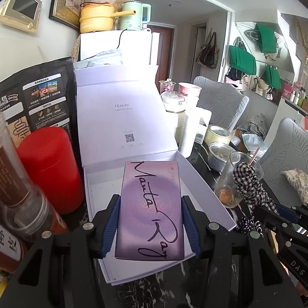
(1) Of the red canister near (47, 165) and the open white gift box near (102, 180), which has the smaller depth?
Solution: the red canister
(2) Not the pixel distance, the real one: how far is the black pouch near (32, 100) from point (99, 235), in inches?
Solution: Around 11.2 in, point to point.
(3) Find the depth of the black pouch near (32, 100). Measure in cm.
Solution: Roughly 19.3 cm from the viewpoint.
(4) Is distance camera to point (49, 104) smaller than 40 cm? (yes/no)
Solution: Yes.
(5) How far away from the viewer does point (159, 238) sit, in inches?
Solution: 3.6 in from the camera.
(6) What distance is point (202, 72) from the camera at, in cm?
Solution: Around 213.5 cm.
